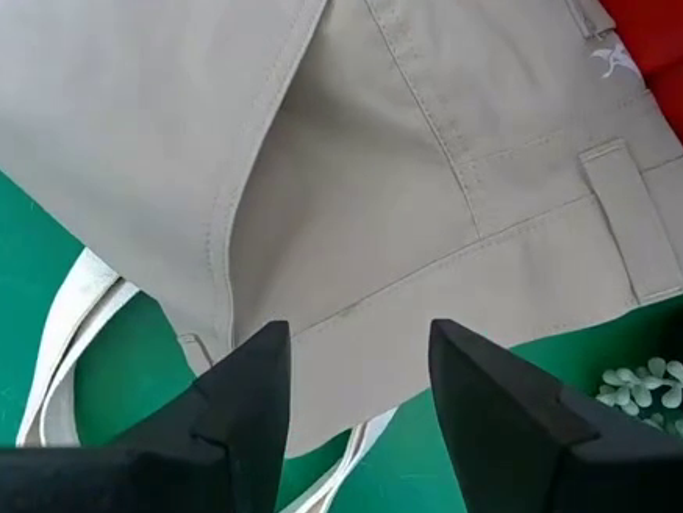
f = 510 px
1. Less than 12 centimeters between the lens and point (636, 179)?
nope
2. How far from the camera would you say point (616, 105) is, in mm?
approx. 197 millimeters
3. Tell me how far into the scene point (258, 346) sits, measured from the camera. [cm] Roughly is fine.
approx. 9 centimeters
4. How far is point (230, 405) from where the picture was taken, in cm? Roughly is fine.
approx. 7 centimeters
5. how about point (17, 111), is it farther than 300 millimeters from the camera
nope
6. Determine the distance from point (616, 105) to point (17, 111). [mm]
approx. 216 millimeters
